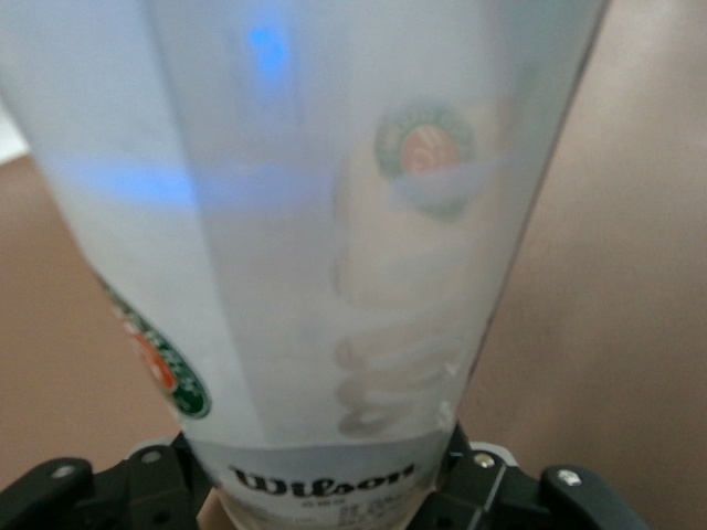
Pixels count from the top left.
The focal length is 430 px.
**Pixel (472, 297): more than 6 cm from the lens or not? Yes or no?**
yes

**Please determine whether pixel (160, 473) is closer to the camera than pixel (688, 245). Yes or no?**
yes

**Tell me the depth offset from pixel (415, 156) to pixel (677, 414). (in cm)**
About 10.7 cm.

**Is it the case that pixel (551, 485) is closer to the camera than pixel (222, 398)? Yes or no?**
no

